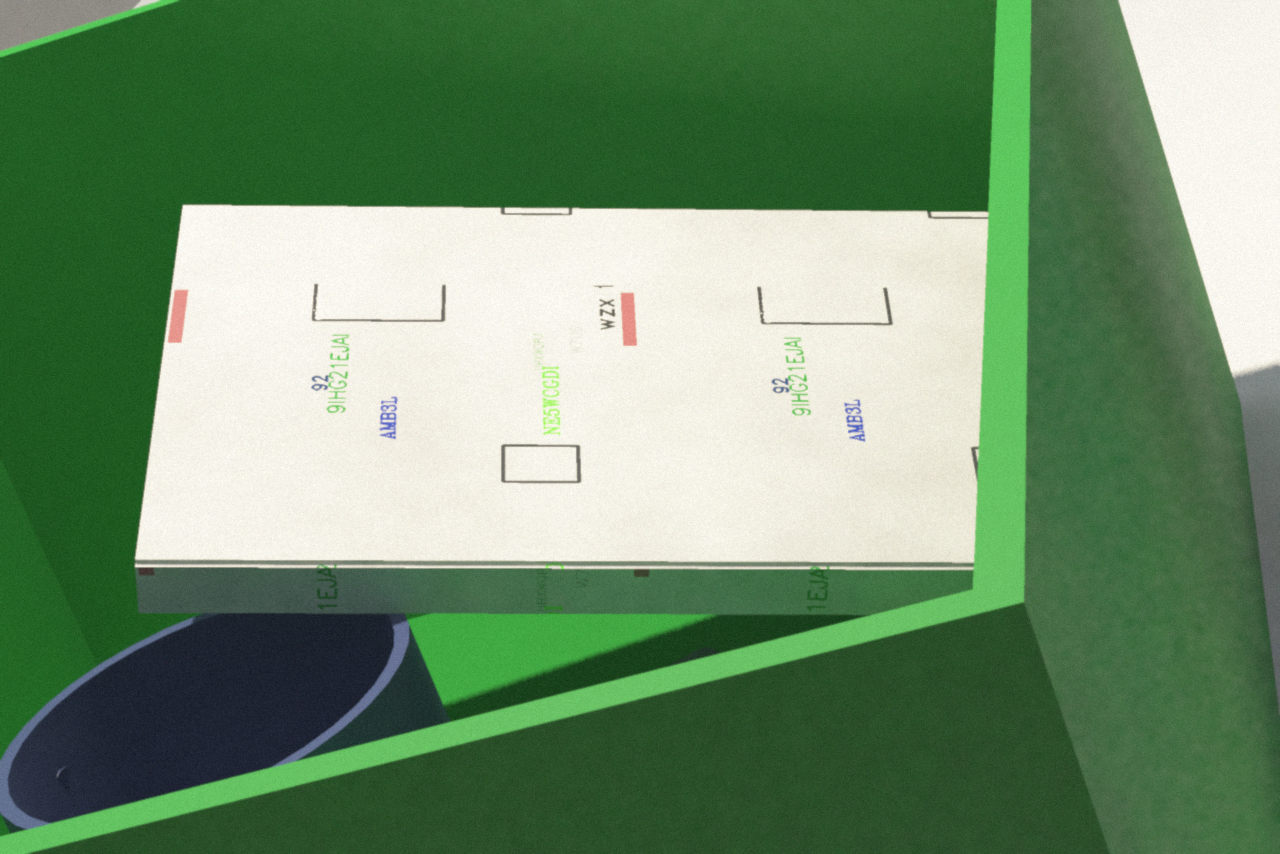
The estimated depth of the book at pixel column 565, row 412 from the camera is 66.3 cm.
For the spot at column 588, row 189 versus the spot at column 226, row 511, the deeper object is the spot at column 588, row 189.
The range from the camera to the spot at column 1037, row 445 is 40.3 cm.
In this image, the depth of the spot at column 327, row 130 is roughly 76.9 cm.
